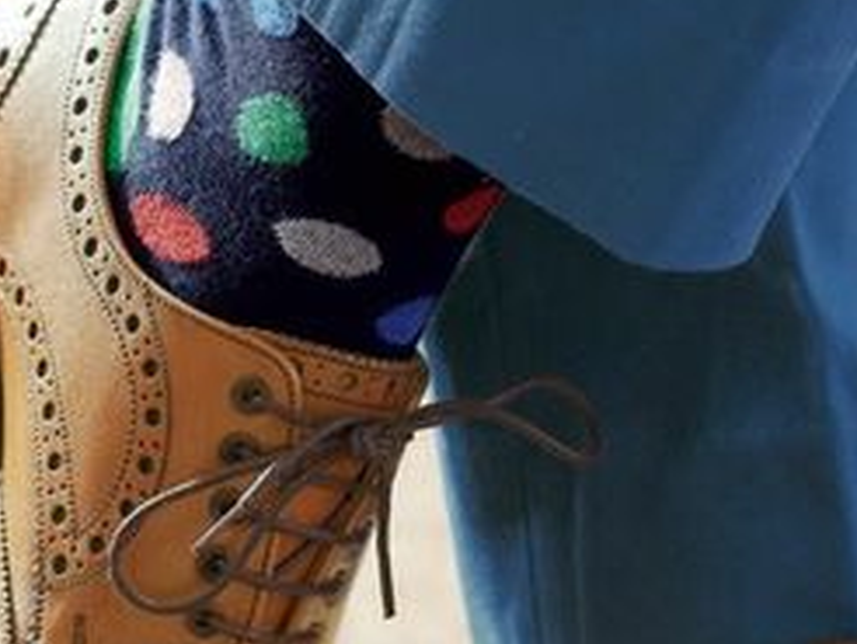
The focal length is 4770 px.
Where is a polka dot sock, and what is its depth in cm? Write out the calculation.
Pixel: (276, 165)
Edges: (144, 5), (419, 332)
Apparent size = sqrt((419 - 144)**2 + (332 - 5)**2) = 427 px
Actual size ~ 8.7 cm
Depth = focal length * actual size / apparent size = 4770 * 8.7 / 427 = 97.2 cm
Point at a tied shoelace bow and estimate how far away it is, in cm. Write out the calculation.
Pixel: (318, 468)
Edges: (120, 593), (573, 384)
Apparent size = sqrt((573 - 120)**2 + (593 - 384)**2) = 499 px
Actual size ~ 10.2 cm
Depth = focal length * actual size / apparent size = 4770 * 10.2 / 499 = 97.5 cm
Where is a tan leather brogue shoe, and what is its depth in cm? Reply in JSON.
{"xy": [95, 617], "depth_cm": 98.3}
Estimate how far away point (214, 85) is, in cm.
97.5
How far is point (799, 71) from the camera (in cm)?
89.3
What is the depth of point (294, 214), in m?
0.961
